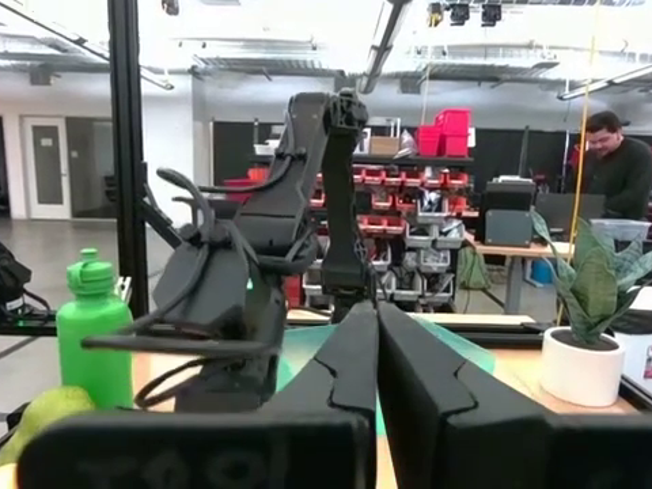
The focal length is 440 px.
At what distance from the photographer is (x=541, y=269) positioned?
3636 millimetres

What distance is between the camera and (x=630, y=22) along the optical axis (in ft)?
13.000

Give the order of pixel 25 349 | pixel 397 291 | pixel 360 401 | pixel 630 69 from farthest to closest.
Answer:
pixel 630 69
pixel 25 349
pixel 397 291
pixel 360 401

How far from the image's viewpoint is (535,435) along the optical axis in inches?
1.45

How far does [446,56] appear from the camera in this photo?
15.085ft

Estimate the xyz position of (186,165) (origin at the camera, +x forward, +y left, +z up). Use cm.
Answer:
(507.7, 160.0, 91.3)

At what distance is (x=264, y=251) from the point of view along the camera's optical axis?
37.9 centimetres

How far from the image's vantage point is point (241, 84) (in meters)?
5.029

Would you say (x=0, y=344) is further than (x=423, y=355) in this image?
Yes

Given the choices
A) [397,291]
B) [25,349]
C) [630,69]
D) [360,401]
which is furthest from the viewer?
[630,69]

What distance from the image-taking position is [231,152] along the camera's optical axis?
185.43 inches

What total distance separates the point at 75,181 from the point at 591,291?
563.5 centimetres

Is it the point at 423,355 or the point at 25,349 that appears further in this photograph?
the point at 25,349

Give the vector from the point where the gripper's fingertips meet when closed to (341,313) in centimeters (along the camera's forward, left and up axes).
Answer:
(62.7, -1.5, -9.5)

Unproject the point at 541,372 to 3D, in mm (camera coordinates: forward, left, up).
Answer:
(619, -305, -182)

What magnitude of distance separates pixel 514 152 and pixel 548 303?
6.685 ft

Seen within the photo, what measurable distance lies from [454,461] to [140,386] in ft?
2.031

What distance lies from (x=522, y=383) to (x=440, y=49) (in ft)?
15.200

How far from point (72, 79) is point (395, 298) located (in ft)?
15.117

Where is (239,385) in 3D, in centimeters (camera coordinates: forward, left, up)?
(32.0, 6.3, -10.2)

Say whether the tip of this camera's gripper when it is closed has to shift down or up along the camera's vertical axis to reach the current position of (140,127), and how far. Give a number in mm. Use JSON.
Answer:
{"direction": "up", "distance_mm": 209}

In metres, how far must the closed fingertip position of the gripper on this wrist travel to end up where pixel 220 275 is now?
0.206

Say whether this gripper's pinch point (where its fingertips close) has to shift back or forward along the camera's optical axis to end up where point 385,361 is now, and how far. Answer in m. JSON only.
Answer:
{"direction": "back", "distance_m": 0.022}

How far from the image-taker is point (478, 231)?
235.7 centimetres

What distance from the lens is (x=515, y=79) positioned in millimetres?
4832

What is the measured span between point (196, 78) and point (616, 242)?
14.653ft

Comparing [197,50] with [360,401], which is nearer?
[360,401]
